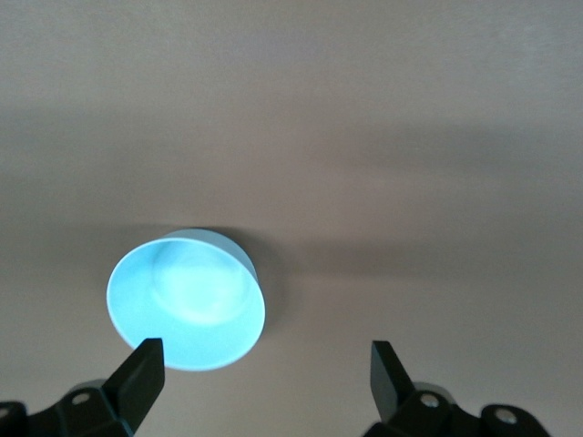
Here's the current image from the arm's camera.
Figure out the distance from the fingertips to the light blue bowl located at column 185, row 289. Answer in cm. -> about 16.8 cm
